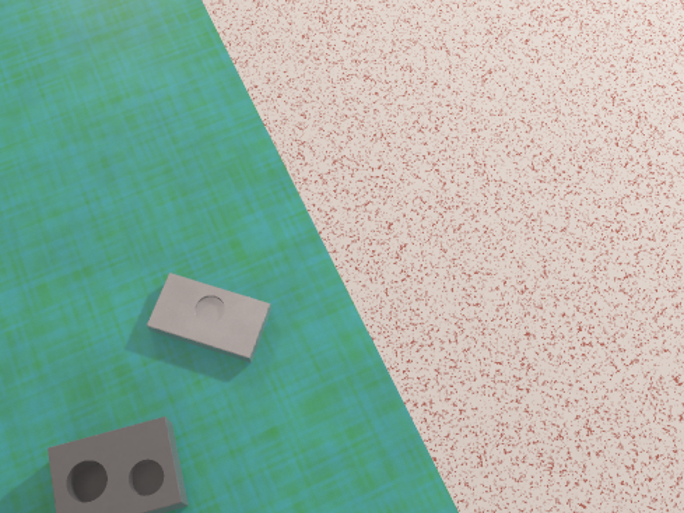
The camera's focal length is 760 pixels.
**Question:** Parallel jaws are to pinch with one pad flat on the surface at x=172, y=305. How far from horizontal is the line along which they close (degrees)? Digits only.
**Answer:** 90

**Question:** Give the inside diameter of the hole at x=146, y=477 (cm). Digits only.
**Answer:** 2

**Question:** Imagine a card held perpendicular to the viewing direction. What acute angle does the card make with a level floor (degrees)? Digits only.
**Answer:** 23

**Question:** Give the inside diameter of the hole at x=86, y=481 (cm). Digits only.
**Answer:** 2

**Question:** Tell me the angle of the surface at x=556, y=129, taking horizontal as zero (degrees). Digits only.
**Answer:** 0

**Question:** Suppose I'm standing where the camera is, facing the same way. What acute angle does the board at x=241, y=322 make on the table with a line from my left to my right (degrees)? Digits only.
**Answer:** 17

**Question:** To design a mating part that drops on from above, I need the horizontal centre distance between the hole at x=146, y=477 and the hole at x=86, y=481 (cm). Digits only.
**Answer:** 3

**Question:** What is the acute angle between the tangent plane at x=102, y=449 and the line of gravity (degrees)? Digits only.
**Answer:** 90

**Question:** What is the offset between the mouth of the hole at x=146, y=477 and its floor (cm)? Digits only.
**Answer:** 1

